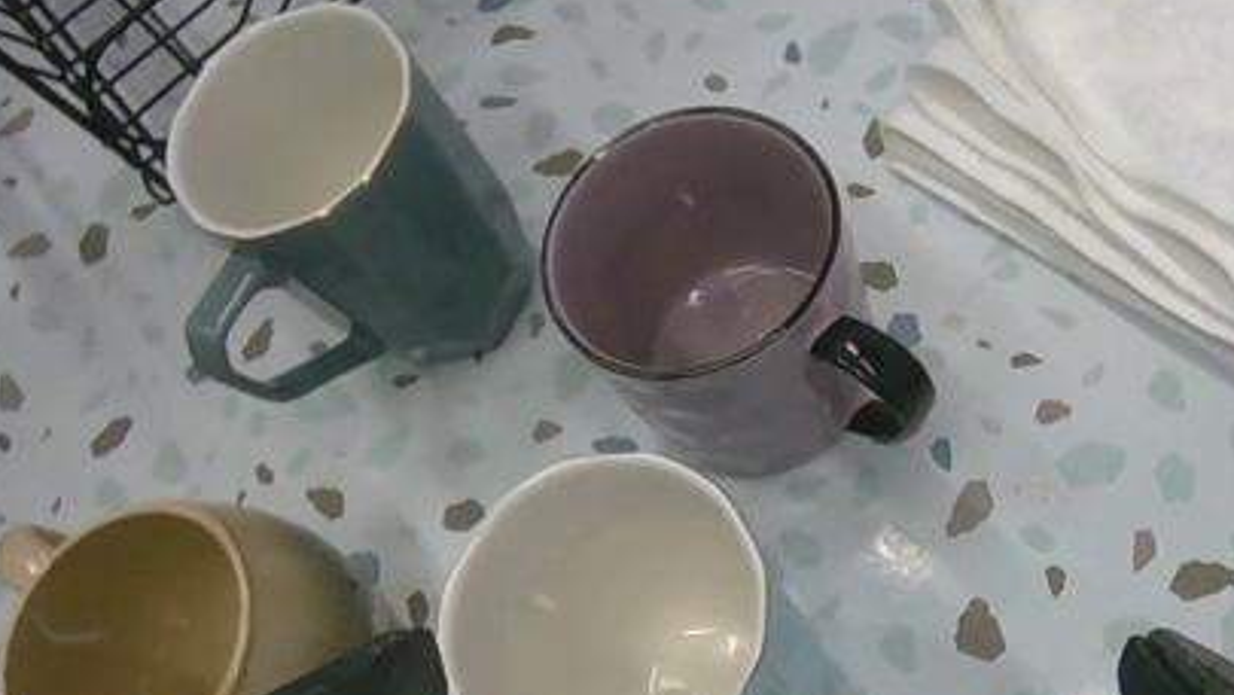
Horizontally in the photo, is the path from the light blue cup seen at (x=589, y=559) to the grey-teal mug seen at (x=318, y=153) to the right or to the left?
Left
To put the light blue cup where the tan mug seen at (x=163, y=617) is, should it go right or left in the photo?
Left
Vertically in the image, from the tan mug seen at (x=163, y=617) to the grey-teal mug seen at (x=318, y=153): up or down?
Up
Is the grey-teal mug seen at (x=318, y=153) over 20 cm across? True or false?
False
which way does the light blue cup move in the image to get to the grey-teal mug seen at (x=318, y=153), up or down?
Up
